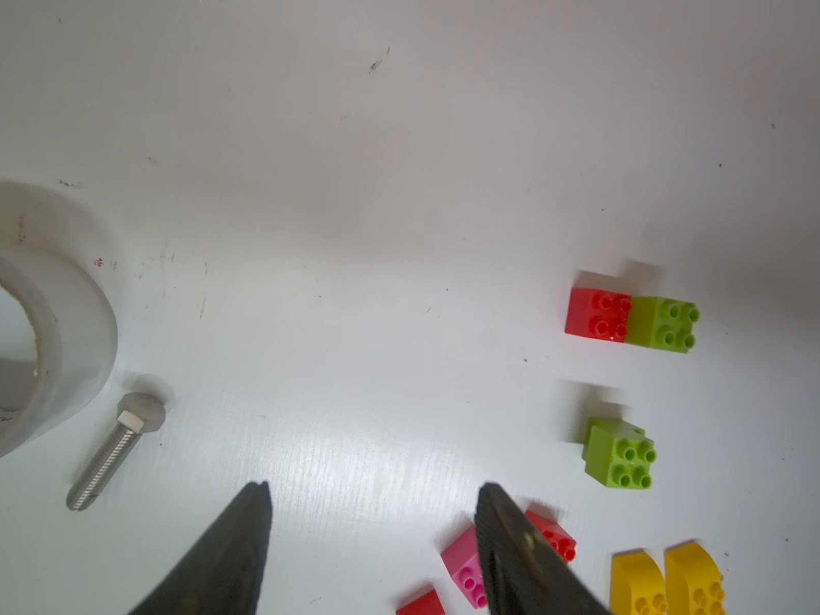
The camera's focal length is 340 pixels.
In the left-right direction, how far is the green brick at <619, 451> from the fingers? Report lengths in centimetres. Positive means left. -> -16.6
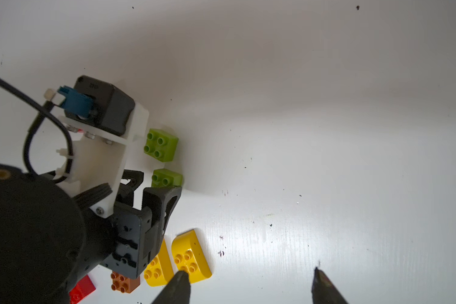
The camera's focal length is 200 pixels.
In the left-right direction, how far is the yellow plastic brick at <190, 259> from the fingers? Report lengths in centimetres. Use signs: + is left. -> +7.4
